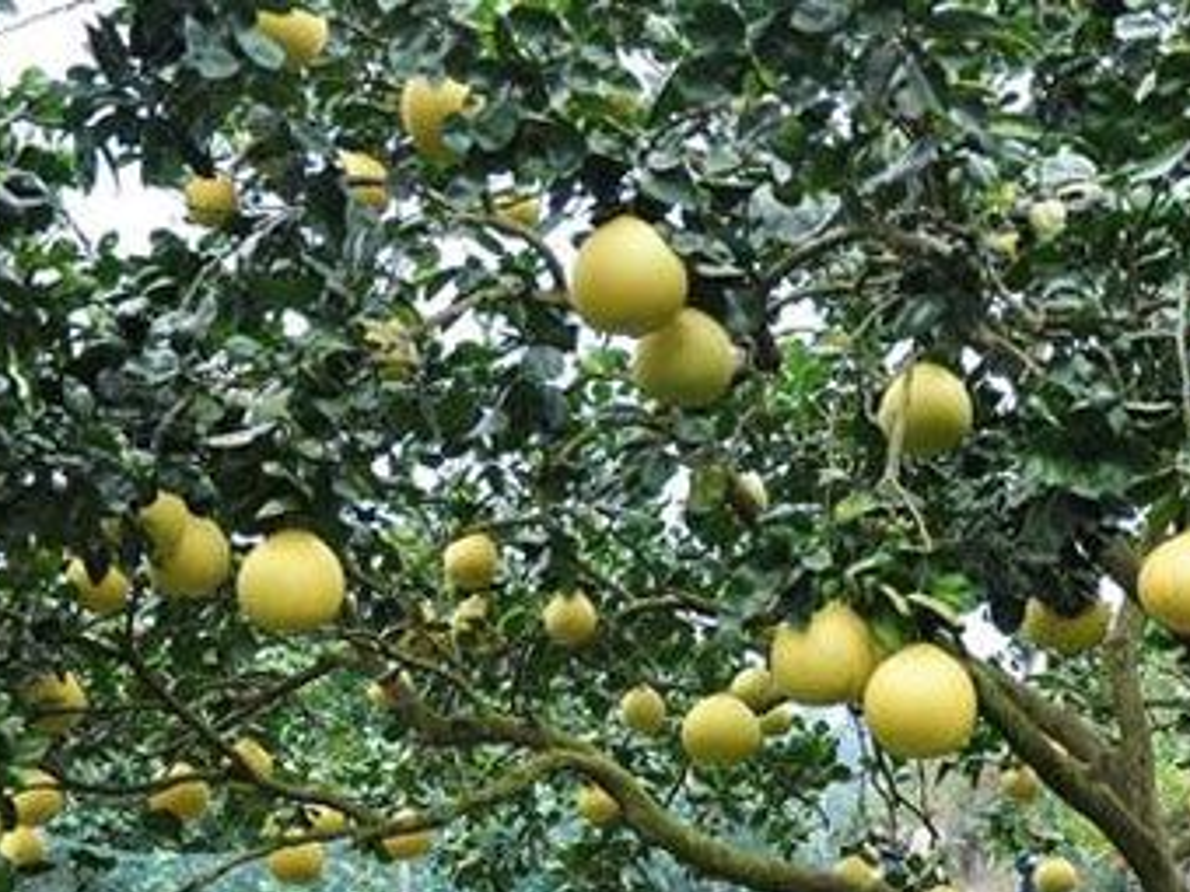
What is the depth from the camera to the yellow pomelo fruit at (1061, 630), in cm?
279.5
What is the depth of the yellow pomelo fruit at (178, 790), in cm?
415.6
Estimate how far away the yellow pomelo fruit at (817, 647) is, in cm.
212.9
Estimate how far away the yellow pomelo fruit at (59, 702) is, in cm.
325.0
